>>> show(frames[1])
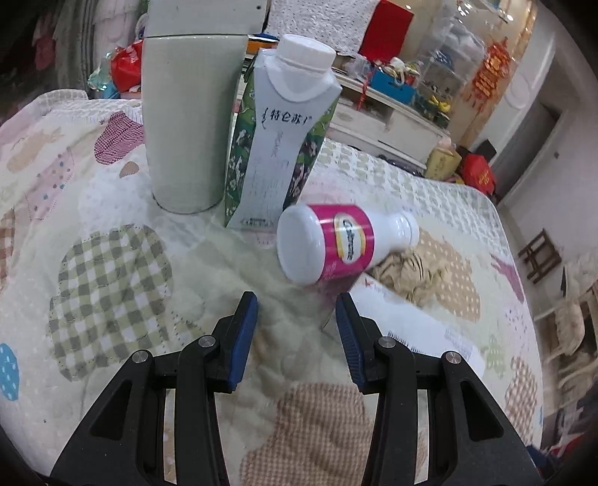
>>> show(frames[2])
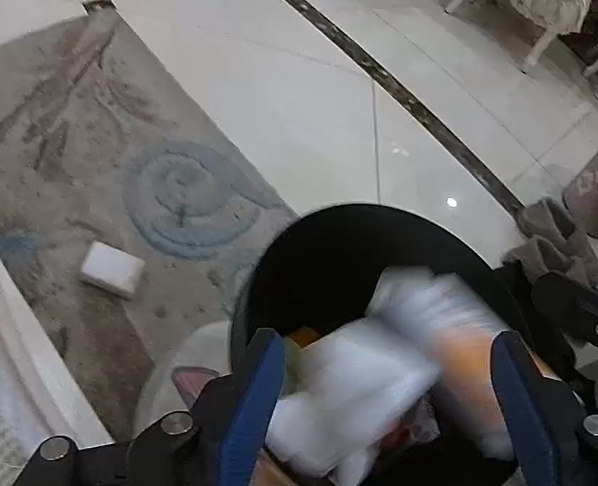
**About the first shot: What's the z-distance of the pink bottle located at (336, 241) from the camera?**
12 centimeters

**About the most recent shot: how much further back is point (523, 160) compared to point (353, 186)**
29 centimeters

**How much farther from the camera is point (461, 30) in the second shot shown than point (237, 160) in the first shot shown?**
147 centimeters

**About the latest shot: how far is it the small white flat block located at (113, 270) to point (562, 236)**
97 centimeters

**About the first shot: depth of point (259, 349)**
12 centimeters

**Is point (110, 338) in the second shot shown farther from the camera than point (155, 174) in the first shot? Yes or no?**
Yes

